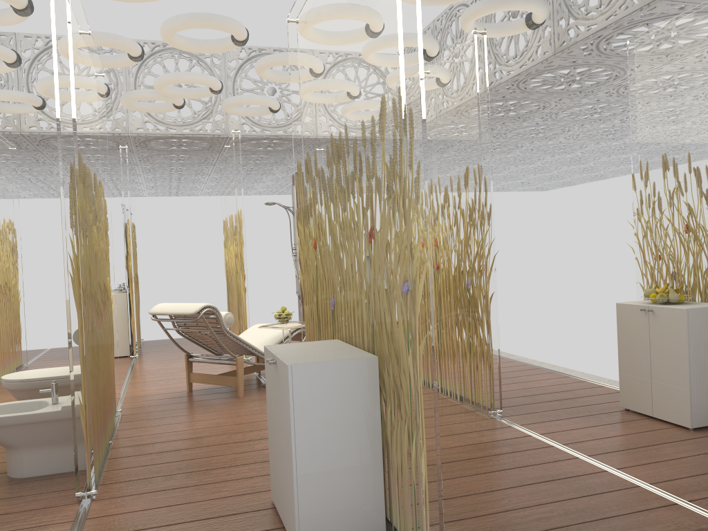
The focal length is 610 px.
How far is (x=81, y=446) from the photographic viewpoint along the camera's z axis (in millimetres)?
3101

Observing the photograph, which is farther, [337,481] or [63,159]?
[63,159]

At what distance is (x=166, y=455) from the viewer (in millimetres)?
3629

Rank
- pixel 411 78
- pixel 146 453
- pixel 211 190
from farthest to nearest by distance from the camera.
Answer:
pixel 211 190, pixel 146 453, pixel 411 78

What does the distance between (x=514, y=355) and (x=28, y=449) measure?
18.2 feet

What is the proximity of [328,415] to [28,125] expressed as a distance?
6793 mm

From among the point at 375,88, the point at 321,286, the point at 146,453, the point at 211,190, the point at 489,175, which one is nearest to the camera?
the point at 375,88

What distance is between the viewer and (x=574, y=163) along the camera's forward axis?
484 inches

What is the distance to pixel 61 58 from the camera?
121 inches

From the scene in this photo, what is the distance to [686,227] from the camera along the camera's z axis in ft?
13.2

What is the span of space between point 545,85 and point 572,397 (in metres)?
3.34

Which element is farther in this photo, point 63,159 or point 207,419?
point 207,419

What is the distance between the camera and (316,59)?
10.3ft

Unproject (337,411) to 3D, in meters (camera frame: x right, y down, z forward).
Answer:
(-0.06, 0.56, 2.35)

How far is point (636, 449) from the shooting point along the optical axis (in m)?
3.36

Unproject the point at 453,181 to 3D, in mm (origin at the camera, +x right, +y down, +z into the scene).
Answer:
(728, -612, 4466)

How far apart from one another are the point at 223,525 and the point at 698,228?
336 cm

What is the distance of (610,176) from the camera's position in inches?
590

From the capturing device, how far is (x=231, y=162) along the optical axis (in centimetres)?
705

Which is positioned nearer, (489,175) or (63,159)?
(63,159)

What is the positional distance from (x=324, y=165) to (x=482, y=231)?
1.46 meters

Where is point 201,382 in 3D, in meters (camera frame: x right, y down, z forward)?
(-1.32, 1.02, 5.32)

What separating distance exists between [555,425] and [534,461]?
71cm
